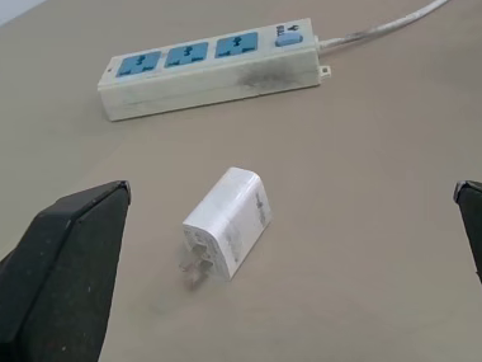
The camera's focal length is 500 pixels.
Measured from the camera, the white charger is 238 millimeters away.
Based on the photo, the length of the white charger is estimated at 65 millimeters.
